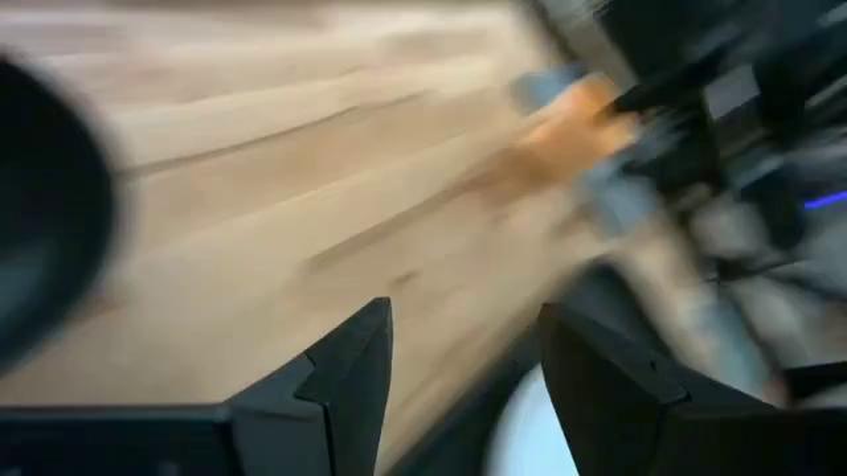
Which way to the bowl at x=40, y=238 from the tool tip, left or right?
left
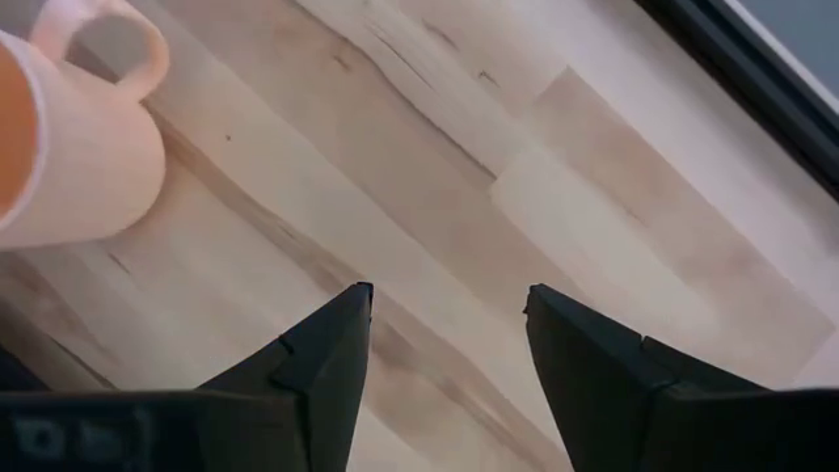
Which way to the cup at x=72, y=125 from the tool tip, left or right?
left
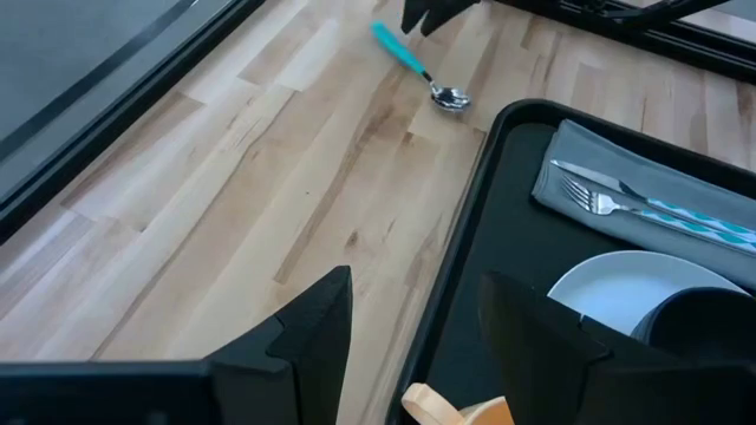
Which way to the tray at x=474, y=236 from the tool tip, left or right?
right
